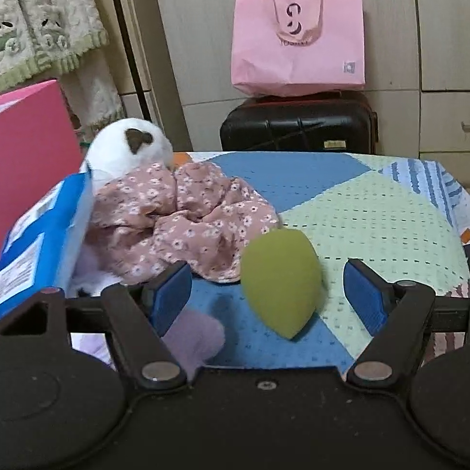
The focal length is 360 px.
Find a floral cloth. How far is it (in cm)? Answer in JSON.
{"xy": [185, 218], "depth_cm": 19.5}
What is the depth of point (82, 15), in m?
0.925
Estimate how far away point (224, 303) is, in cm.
18.7
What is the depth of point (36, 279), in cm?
13.5
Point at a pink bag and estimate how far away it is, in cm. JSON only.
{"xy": [296, 46], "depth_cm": 77.2}
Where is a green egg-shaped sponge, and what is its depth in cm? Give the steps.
Position in the image: (281, 281)
Edge pixels: (259, 235), (307, 324)
Apparent size = √((307 − 259)² + (324 − 235)²) = 101 px
Real size ≈ 4.8 cm
Depth = focal length × real size ÷ apparent size = 360 × 4.8 ÷ 101 = 17.1 cm
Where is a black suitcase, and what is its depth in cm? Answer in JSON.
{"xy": [300, 122], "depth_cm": 77.6}
